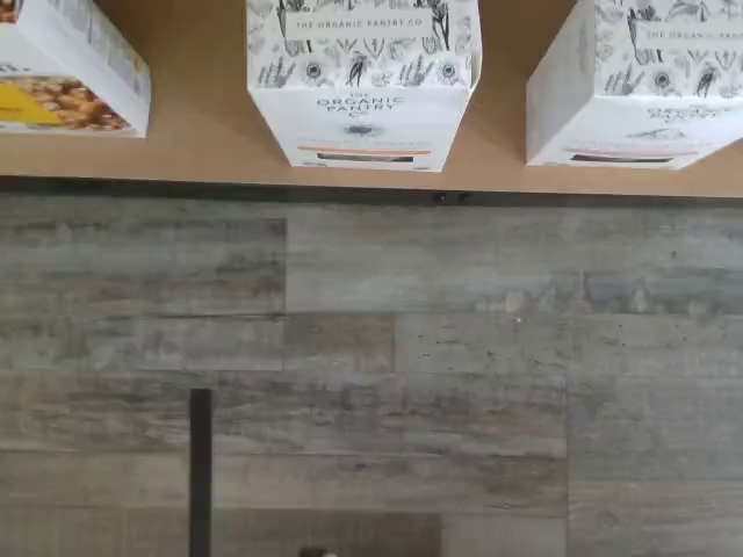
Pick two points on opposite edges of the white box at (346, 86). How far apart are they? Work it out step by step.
True size ≈ 12.1 cm
Opposite edges: (247, 86), (475, 86)
Apparent size = 475 - 247 = 228 px
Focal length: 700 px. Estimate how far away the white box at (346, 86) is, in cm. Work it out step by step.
Distance = focal length × true size / apparent size = 700 × 12.1 / 228 = 37.1 cm
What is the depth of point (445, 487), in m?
0.61
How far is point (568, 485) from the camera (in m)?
0.61
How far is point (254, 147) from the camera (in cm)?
55.6
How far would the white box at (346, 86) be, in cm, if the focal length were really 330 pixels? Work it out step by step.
Distance = focal length × true size / apparent size = 330 × 12.1 / 228 = 17.5 cm
